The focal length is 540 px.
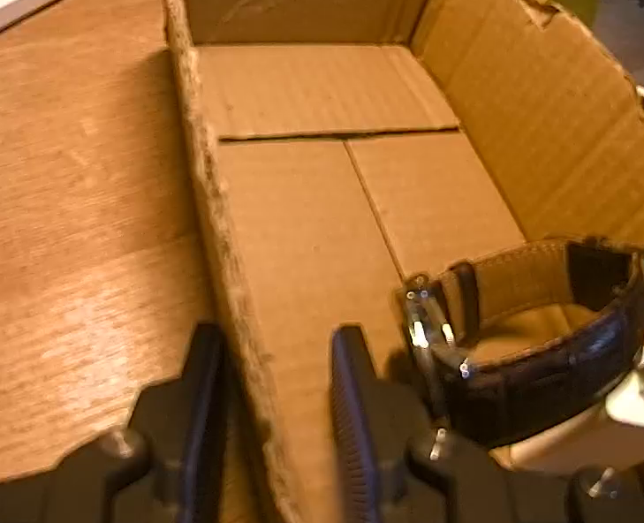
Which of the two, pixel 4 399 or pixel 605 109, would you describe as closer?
pixel 4 399

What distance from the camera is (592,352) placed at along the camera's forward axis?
0.318ft

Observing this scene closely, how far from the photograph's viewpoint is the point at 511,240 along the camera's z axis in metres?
0.185

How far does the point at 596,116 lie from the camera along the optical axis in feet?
0.499

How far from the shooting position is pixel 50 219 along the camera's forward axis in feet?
0.462

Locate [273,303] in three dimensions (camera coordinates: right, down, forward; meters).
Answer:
(-0.013, 0.011, 0.148)

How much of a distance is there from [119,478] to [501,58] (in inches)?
7.23

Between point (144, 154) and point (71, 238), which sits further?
point (144, 154)

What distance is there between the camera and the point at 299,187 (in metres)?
0.173

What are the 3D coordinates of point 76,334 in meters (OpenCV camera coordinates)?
(-0.061, 0.019, 0.126)

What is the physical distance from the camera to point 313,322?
148 mm

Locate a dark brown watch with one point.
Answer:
[531, 344]

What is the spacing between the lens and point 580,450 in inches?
4.50

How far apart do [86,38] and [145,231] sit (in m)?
0.099

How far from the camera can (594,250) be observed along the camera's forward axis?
0.440 feet

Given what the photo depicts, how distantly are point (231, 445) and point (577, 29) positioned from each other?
0.161m

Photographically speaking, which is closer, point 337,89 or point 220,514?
point 220,514

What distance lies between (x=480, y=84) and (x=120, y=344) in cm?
15.9
